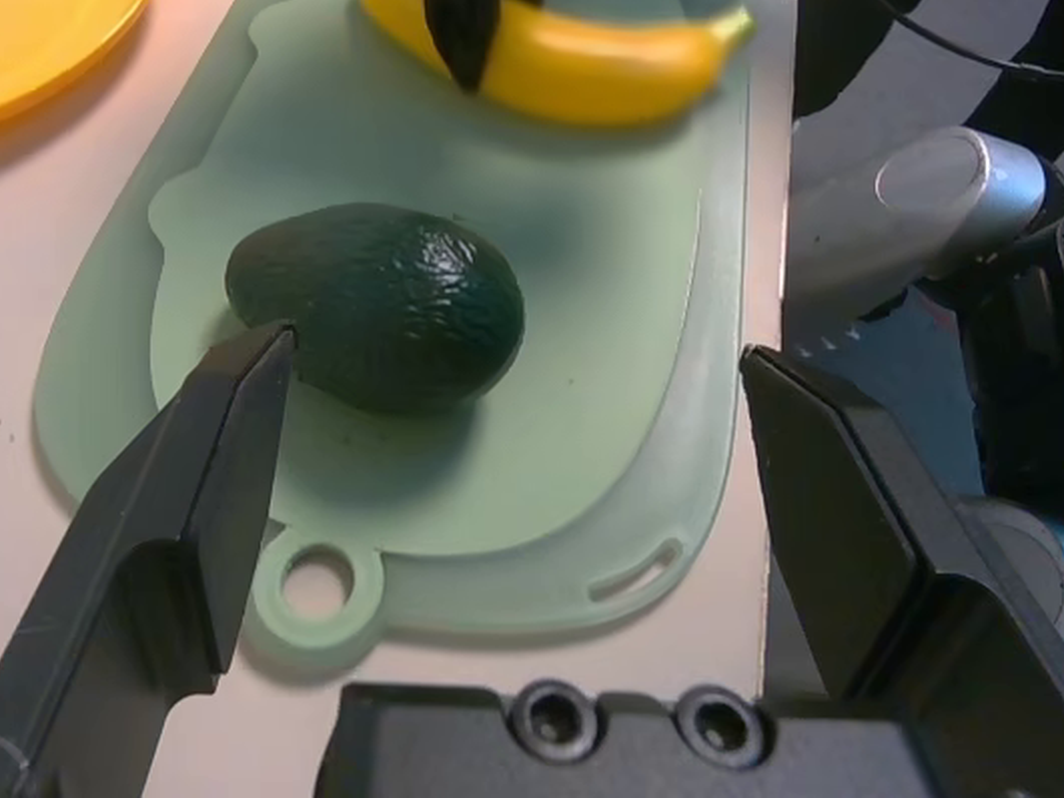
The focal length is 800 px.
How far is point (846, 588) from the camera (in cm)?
9.2
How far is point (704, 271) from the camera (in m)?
0.28
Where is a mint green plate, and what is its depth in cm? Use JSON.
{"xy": [503, 518], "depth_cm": 23.2}
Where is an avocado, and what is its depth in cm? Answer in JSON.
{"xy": [401, 301], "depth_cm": 20.4}
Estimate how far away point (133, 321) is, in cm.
26.9
